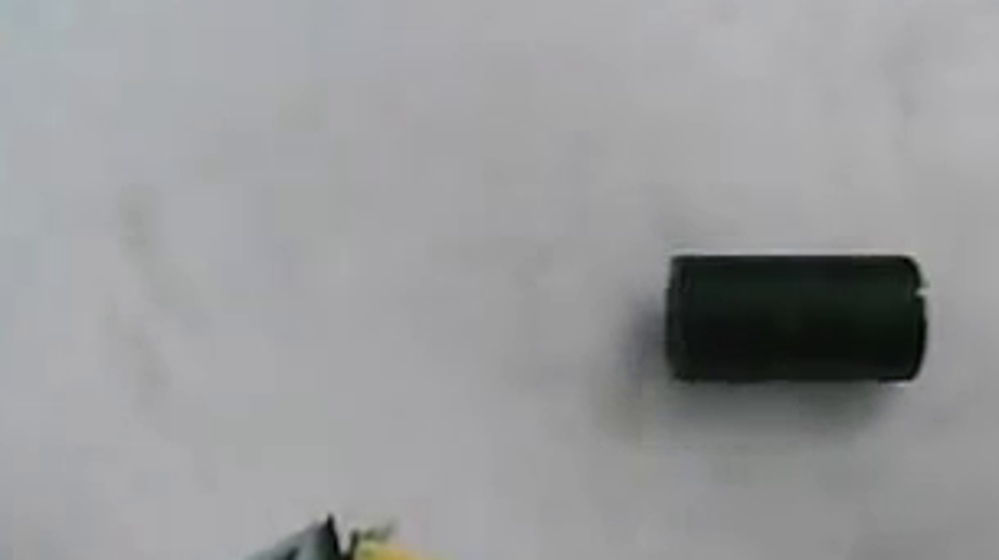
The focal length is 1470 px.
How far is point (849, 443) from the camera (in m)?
0.230
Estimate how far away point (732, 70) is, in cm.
25.5
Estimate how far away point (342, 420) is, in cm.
24.0
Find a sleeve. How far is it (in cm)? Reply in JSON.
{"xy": [794, 319], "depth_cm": 21.6}
